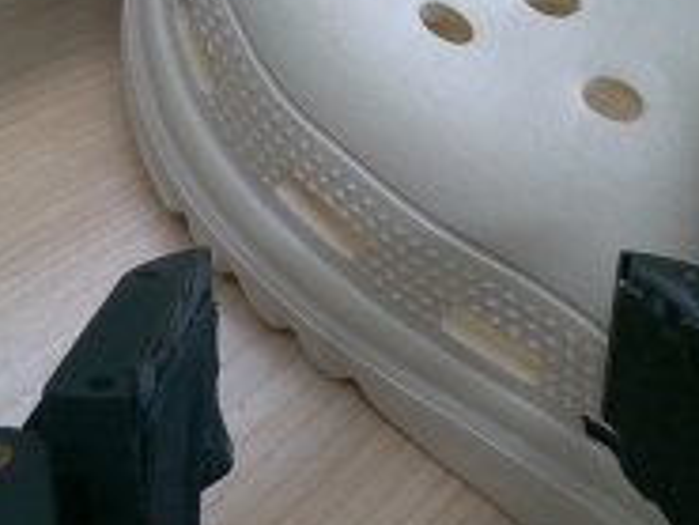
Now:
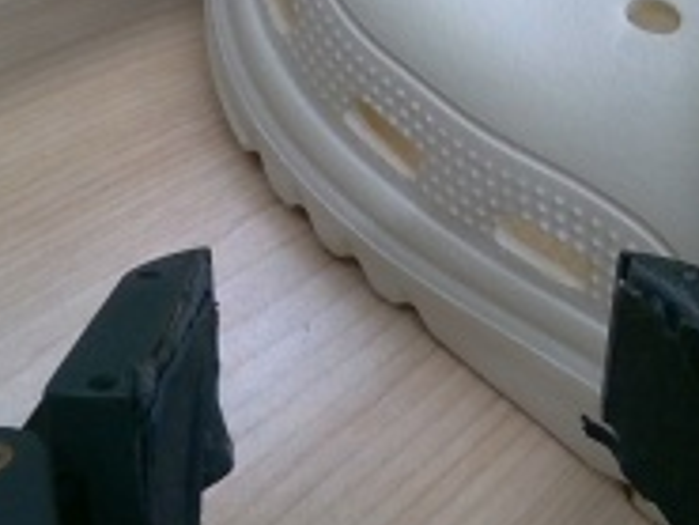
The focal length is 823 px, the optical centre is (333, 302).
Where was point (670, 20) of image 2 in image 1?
[632, 106]
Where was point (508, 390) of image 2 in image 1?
[459, 471]
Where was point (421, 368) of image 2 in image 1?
[366, 447]
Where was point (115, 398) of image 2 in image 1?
on the gripper
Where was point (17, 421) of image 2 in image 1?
out of view
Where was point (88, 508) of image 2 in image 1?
on the gripper
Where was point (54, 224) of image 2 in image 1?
out of view
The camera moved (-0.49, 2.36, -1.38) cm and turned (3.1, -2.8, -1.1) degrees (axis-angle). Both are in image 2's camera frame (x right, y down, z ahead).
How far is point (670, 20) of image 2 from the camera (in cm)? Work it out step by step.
Match in image 1: (632, 106)
Lens distortion: small
Corrected for the turn = (632, 106) rotated by (-3.1, 2.8, 1.1) degrees = (678, 155)
Disparity in y = 155 - 20 = 135 px
Pixels from centre = 155 - 302 = -147 px
Depth = (focal length * move down - pixels from centre * move ahead) / disparity = (823 * 2.36 - (-147) * (-1.38)) / 135 = (1942.28 - 202.86) / 135 = 1739.42 / 135 = 12.9 cm
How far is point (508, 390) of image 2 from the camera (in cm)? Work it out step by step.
Match in image 1: (459, 471)
Lens distortion: small
Corrected for the turn = (459, 471) rotated by (-3.1, 2.8, 1.1) degrees = (499, 523)
Disparity in y = 523 - 390 = 133 px
Pixels from centre = 523 - 302 = 221 px
Depth = (focal length * move down - pixels from centre * move ahead) / disparity = (823 * 2.36 - 221 * (-1.38)) / 133 = (1942.28 - (-304.98)) / 133 = 2247.26 / 133 = 16.9 cm
